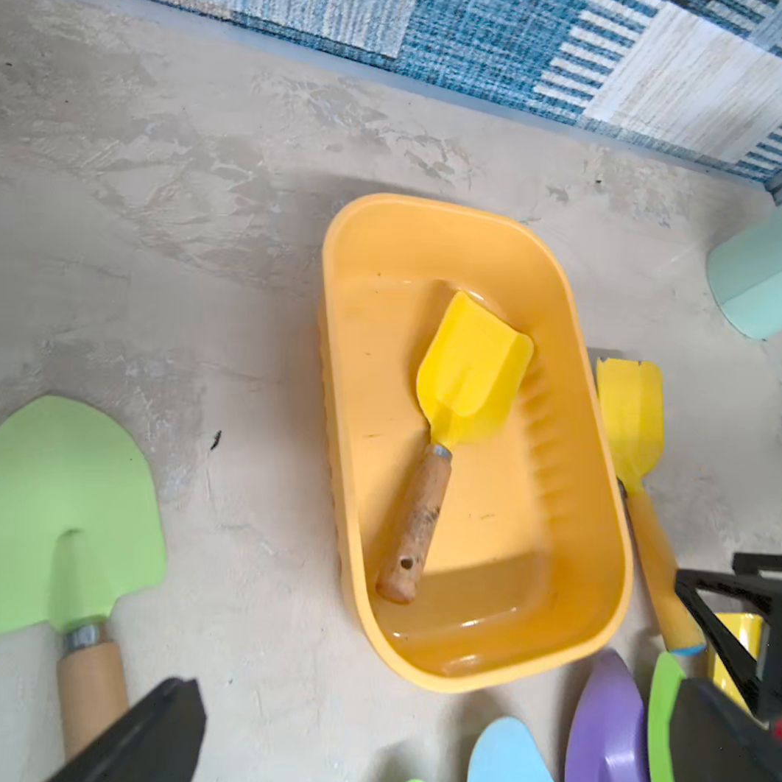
Prompt: Check the distance from my fingertips to the shallow yellow-orange plastic storage box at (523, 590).
Response: 23.3 cm from the fingertips.

Prompt: Are my finger tips less than 50 cm off from the green shovel at (57, 516)?
Response: Yes.

